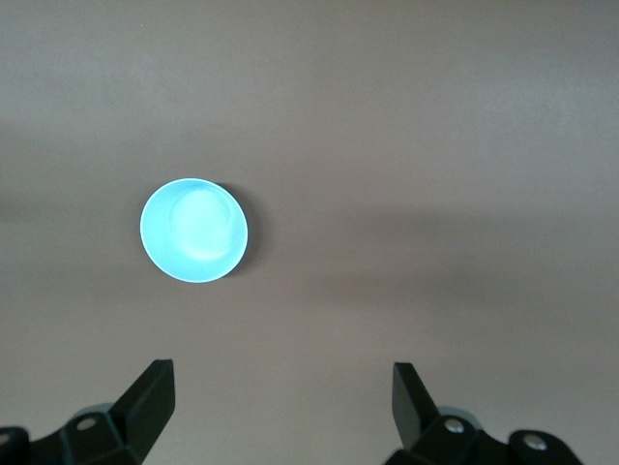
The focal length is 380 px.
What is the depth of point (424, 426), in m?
0.112
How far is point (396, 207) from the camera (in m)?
0.463
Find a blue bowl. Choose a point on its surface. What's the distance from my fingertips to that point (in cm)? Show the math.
Where the fingertips would meet: pixel (287, 370), depth ≈ 16.4 cm
Blue bowl: pixel (191, 223), depth ≈ 45.7 cm
Forward = object depth - fingertip depth = 45.7 - 16.4 = 29.3 cm
Right of the fingertips ≈ -13.6 cm
Down from the fingertips ≈ -7.3 cm
Straight-line distance = √(forward² + right² + down²) = √(29.3² + (-13.6)² + (-7.3)²) = 33.1 cm
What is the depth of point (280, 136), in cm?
44.0
